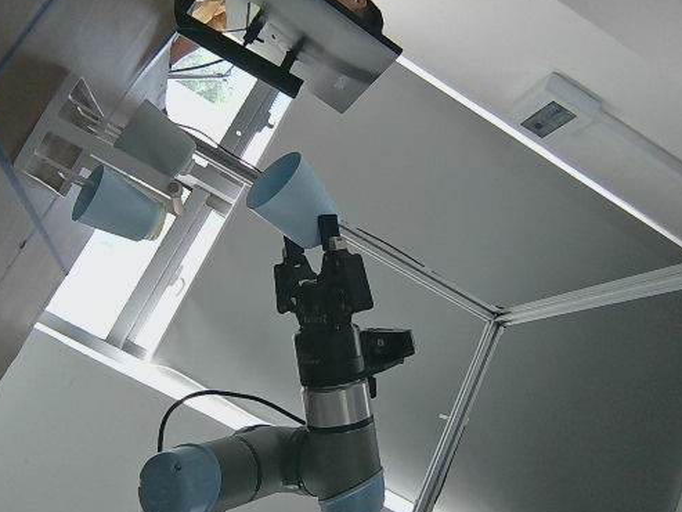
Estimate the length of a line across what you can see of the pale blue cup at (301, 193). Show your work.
Real size ≈ 7.0 cm
Endpoints: (277, 226), (315, 175)
Size in the image = √((315 - 277)² + (226 - 175)²) = 64 px
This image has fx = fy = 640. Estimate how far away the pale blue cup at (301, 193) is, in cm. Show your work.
Depth = focal length · real size / size in the image = 640 · 7.0 / 64 = 70.0 cm
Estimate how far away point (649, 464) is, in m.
3.00
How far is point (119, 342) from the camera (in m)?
2.66
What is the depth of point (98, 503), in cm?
232.3
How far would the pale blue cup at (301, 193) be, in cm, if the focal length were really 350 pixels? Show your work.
Depth = focal length · real size / size in the image = 350 · 7.0 / 64 = 38.3 cm
